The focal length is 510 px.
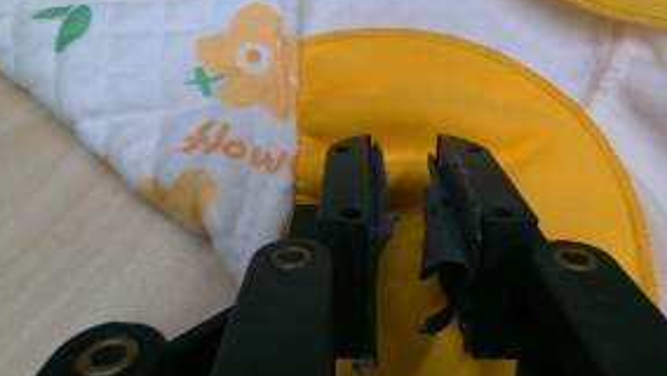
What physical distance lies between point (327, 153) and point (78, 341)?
0.049 metres

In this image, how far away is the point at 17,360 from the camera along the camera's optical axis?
10.5 cm

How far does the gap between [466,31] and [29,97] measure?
0.111 metres

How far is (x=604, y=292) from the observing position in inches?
2.46

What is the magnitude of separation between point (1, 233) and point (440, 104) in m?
0.098

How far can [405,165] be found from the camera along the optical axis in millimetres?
100

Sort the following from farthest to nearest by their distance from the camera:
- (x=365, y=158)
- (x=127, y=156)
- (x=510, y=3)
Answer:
(x=510, y=3) > (x=127, y=156) > (x=365, y=158)

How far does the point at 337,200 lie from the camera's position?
3.18 inches

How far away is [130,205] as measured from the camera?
11.7 cm

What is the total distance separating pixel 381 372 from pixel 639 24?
11.1 cm

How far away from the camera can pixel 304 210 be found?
0.087 m

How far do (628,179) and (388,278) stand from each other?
5.3 centimetres

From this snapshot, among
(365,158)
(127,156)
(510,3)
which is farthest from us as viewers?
(510,3)

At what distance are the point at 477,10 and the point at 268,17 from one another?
57 millimetres

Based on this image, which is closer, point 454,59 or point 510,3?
point 454,59

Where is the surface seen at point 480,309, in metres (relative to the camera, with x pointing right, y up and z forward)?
(0.022, -0.018, 0.078)

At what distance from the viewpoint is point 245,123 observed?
10.1cm

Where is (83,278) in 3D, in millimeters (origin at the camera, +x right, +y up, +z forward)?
(-52, -19, 111)

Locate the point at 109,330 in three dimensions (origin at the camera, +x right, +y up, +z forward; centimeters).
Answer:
(-2.7, -1.7, 6.5)

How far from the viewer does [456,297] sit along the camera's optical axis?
84mm

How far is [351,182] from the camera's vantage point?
86 millimetres

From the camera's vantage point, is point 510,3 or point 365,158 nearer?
point 365,158

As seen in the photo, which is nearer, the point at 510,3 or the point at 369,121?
the point at 369,121
